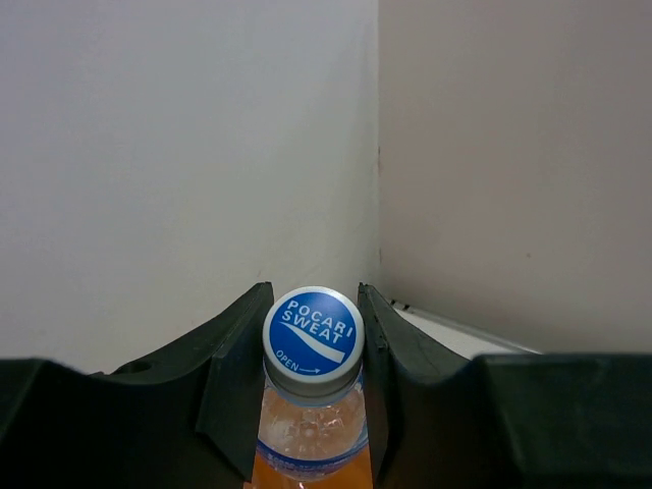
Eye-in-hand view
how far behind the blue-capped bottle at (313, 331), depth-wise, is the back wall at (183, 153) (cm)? 27.6 centimetres behind.
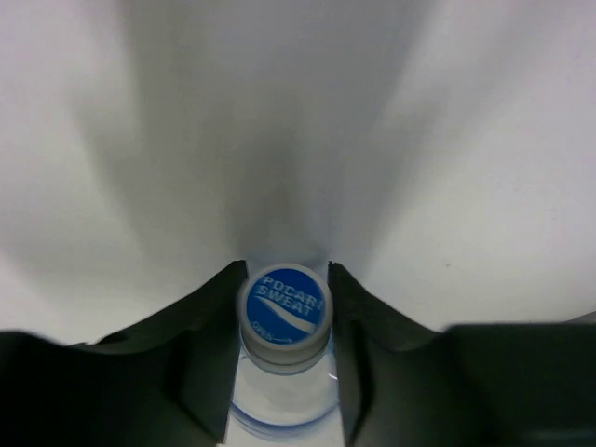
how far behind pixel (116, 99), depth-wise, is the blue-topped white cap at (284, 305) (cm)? 2.4 centimetres behind.
